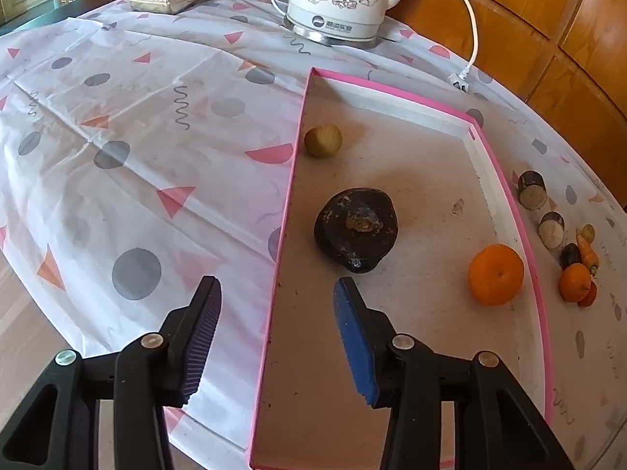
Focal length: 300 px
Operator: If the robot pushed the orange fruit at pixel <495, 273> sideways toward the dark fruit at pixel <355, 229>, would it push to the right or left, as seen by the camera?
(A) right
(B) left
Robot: (B)
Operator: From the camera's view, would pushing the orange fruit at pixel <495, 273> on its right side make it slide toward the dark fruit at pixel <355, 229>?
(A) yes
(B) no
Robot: (A)
